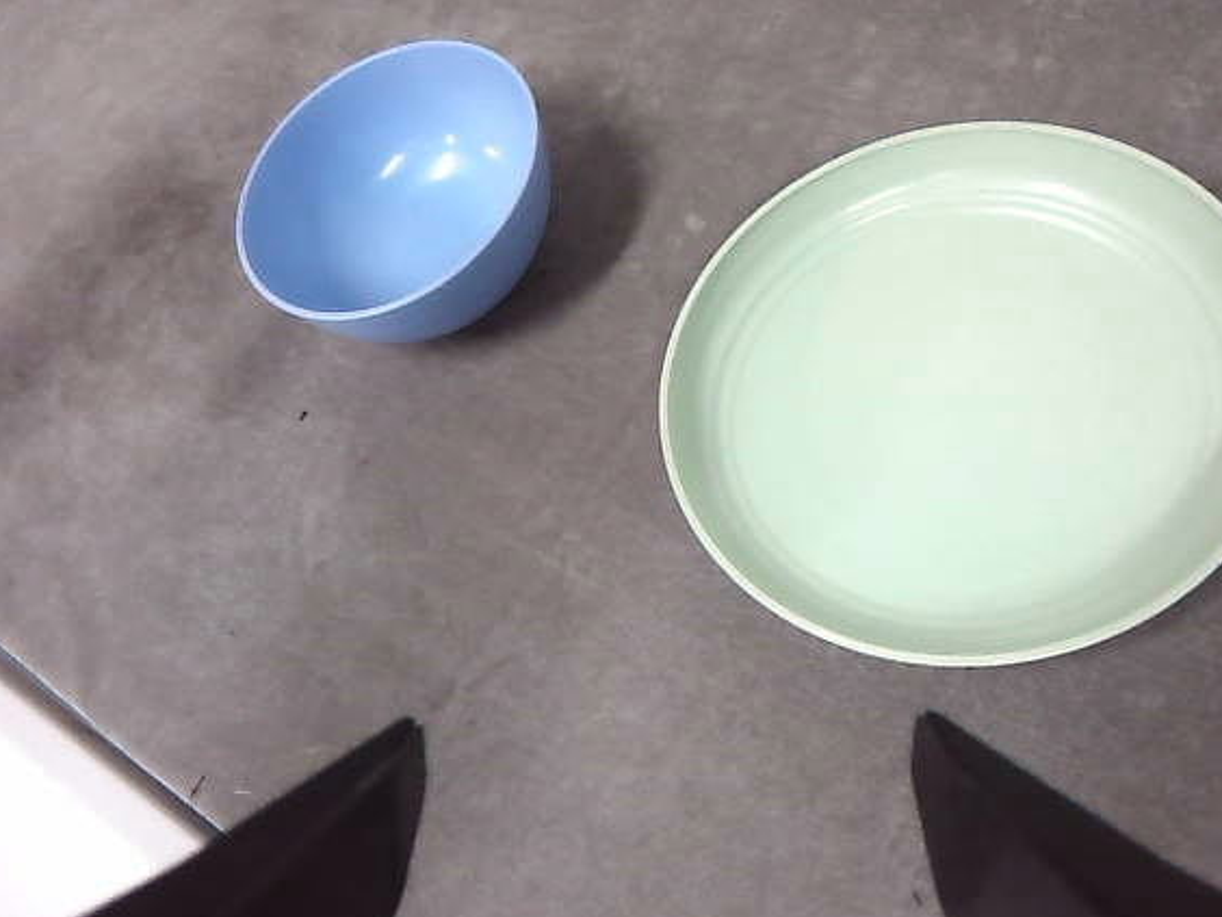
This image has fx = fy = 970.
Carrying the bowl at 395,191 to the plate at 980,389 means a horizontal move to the right in the frame.
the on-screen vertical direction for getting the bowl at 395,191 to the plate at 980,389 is down
